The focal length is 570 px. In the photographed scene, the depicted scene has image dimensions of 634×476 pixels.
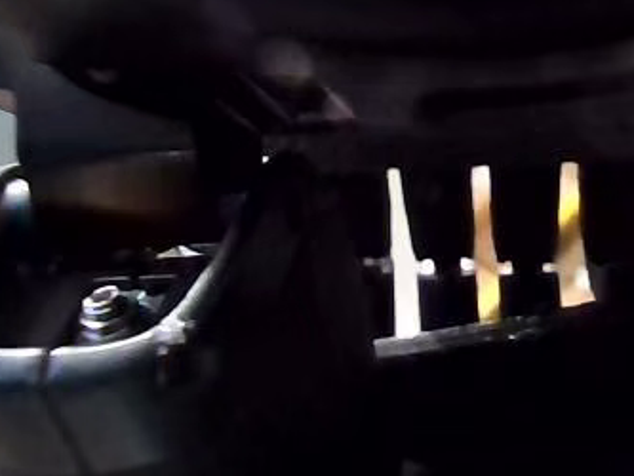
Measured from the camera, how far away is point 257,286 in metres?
0.070

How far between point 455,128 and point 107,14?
42mm

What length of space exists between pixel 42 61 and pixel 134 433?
42 millimetres

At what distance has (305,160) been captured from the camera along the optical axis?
86 millimetres

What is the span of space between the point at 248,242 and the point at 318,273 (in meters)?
0.014

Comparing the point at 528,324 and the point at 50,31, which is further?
the point at 528,324

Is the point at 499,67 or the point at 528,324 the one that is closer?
the point at 499,67

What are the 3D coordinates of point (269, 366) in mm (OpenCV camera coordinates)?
(-5, 15, 71)

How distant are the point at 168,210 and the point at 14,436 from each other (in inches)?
1.17

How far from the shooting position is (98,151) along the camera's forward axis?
0.076 metres

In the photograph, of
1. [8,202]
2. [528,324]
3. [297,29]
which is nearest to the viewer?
[297,29]

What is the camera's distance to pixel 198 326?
0.064 meters

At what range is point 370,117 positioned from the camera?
0.240ft

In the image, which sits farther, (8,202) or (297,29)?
(8,202)

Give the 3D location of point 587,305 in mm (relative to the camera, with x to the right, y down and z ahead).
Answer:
(59, 15, 119)

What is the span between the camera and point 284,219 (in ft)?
0.257

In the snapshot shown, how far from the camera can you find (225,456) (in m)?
0.069

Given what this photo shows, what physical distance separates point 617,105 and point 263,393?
0.188 ft

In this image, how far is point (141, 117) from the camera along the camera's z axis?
74 mm

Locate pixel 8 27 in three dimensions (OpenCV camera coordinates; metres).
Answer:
(-0.032, -0.022, 0.069)

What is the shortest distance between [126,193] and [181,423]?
3.0 centimetres

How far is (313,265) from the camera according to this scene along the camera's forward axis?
8.1 centimetres

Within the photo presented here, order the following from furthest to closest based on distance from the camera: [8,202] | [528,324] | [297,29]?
1. [528,324]
2. [8,202]
3. [297,29]
